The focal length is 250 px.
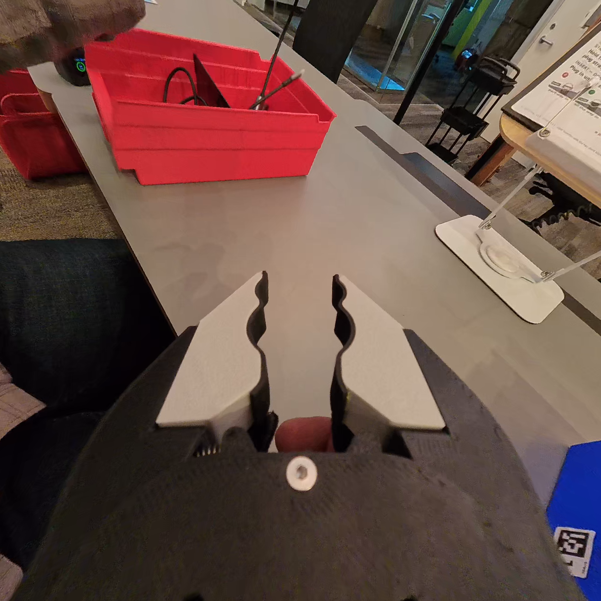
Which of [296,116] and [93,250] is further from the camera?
[296,116]

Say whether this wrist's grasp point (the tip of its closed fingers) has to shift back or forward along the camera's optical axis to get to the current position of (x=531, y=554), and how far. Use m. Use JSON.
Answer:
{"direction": "back", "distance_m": 0.109}

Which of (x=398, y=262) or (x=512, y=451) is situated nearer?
(x=512, y=451)

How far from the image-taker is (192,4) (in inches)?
33.54

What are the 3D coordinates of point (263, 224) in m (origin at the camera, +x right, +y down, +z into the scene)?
(-0.052, -0.108, 0.357)

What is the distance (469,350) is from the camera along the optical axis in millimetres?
331

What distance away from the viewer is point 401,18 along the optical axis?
356.9cm

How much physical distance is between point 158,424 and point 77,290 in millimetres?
293

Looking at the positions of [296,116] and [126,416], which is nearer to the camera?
[126,416]

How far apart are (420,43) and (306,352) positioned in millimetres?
4663

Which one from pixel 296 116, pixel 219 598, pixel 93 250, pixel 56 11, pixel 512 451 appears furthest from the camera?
pixel 296 116

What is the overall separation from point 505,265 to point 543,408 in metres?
0.246

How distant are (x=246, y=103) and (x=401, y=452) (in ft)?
1.918

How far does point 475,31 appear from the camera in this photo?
3943 mm

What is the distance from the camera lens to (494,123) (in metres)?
3.133

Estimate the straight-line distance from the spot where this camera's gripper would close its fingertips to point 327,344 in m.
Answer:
0.146

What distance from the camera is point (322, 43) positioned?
3.392ft

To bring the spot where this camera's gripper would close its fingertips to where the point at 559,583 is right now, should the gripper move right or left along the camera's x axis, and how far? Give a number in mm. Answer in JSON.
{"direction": "right", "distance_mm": 41}

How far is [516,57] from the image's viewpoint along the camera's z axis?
110.63 inches

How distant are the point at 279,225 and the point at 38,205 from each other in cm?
132.7

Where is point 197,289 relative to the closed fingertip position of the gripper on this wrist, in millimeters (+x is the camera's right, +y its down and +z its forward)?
(-113, 3, 122)

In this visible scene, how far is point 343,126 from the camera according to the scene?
620mm

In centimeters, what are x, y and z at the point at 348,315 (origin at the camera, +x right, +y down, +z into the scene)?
(1.9, 0.6, 10.0)

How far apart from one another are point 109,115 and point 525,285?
680 millimetres

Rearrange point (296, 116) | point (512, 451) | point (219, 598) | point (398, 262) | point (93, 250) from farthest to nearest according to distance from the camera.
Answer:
point (398, 262)
point (296, 116)
point (93, 250)
point (512, 451)
point (219, 598)

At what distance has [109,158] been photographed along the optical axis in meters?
0.344

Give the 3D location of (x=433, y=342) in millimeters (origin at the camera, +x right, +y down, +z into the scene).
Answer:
(170, 54, 322)
